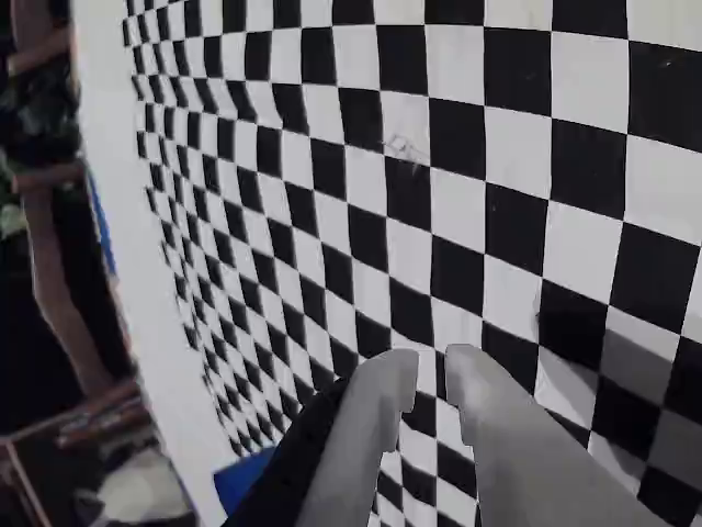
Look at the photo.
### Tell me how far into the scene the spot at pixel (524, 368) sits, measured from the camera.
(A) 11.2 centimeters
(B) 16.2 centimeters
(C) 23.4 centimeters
(B) 16.2 centimeters

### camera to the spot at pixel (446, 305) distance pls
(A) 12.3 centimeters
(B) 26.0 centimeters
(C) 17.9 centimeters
(C) 17.9 centimeters

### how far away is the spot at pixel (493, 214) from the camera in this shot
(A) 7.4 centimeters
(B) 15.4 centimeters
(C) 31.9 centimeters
(B) 15.4 centimeters

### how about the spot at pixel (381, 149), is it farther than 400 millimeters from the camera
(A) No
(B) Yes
(A) No

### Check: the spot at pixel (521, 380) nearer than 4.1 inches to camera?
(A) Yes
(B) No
(B) No

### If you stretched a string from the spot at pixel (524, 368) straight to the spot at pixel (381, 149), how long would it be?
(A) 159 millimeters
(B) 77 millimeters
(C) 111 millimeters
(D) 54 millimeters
(B) 77 millimeters

